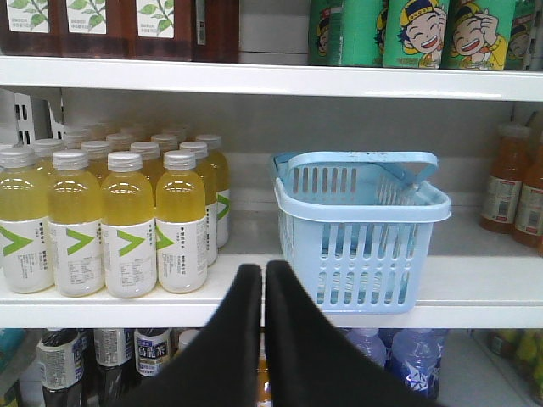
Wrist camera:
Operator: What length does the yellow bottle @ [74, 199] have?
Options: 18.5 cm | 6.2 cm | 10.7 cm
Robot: 18.5 cm
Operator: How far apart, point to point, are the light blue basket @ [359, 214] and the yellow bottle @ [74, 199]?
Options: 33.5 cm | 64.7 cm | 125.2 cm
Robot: 33.5 cm
